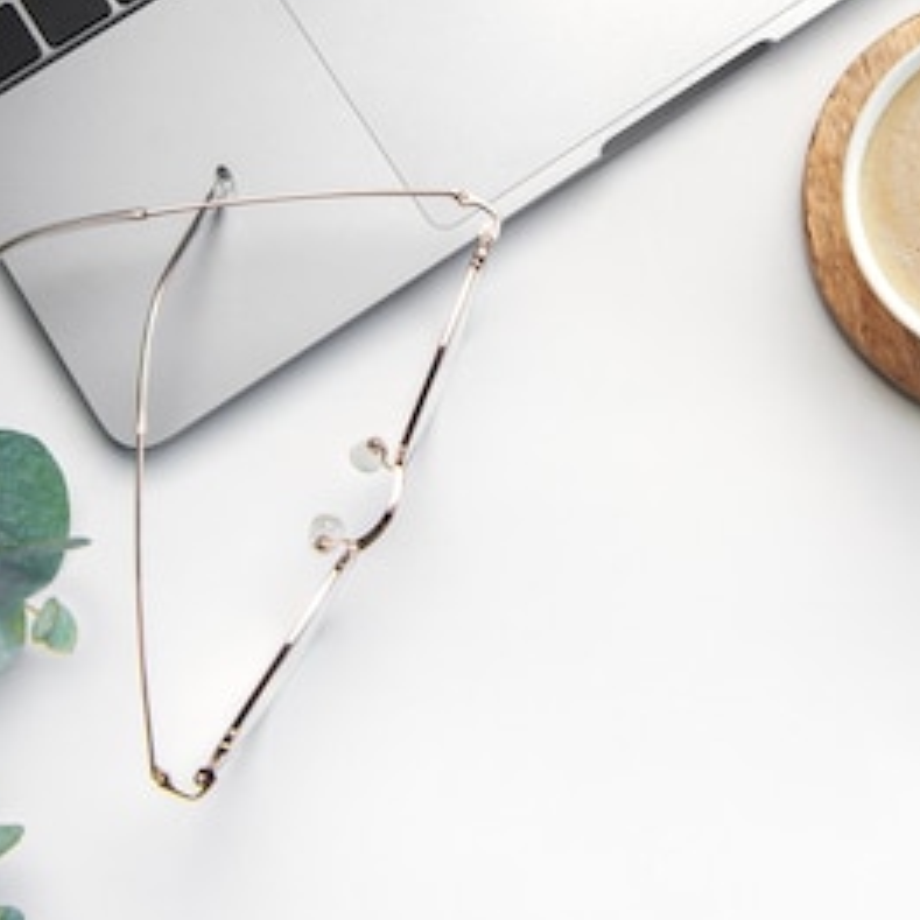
The distance from the camera to the eyeglasses is 34.5 in.
